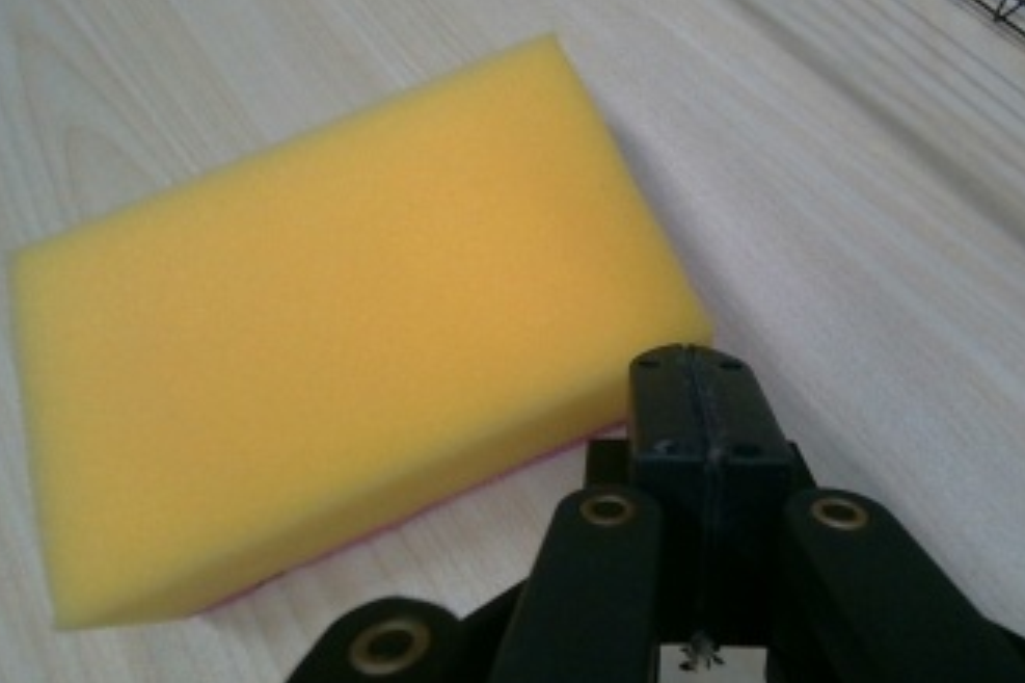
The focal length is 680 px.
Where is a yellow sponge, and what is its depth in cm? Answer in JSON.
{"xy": [328, 332], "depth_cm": 11.1}
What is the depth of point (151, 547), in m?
0.102
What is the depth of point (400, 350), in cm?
10.9
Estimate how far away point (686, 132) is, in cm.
15.2
